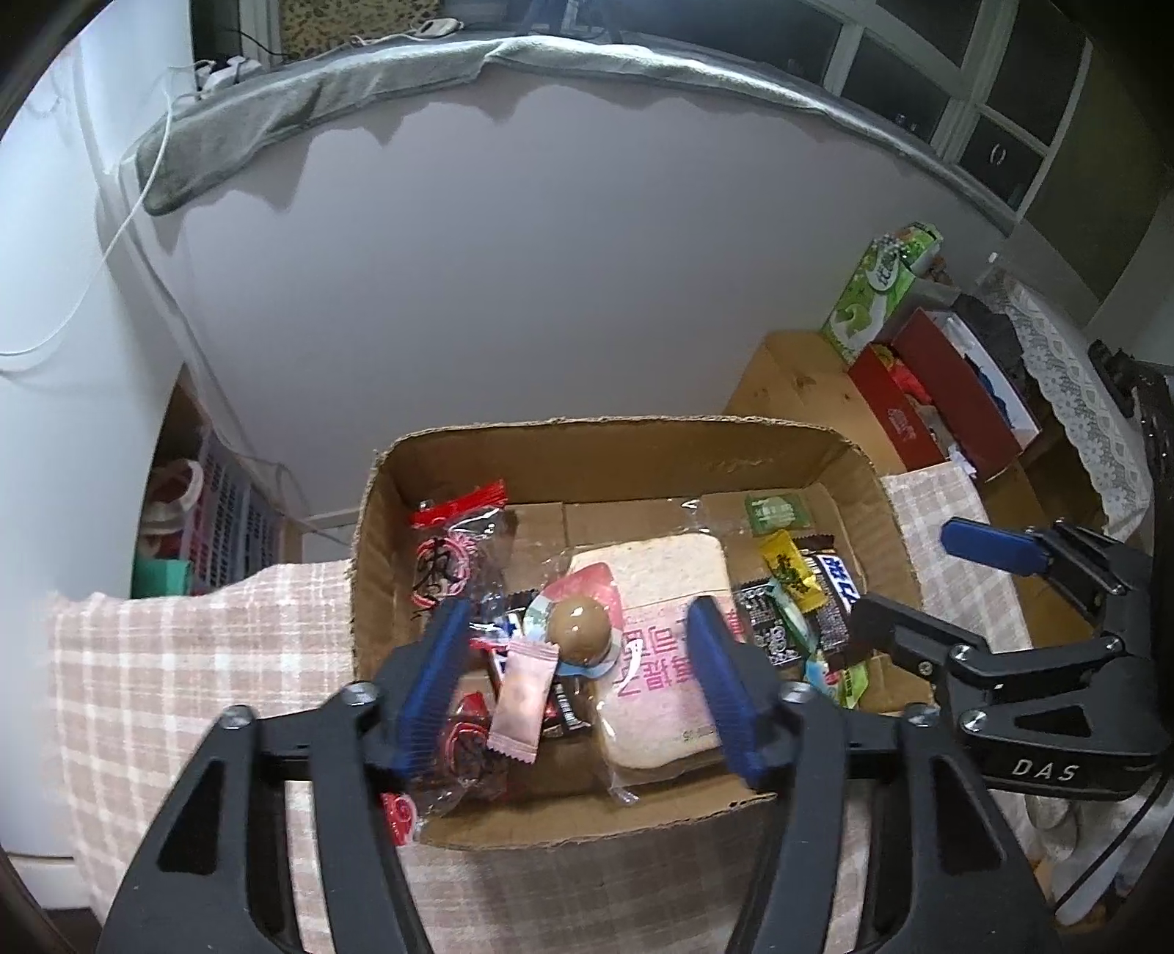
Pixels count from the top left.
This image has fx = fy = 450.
Imagine someone sliding the shallow cardboard box near (585,481) over to the yellow wrapper near (789,568). Right or left, in the image?

right

Does the round brown sweet near (580,627) have a width above 6.2 centimetres?

no

In the frame, which way do you look from the shallow cardboard box near (585,481) to find the round brown sweet near (580,627): down or up?

down

State whether the round brown sweet near (580,627) lies to the right or left of the yellow wrapper near (789,568) as seen in the image.

left

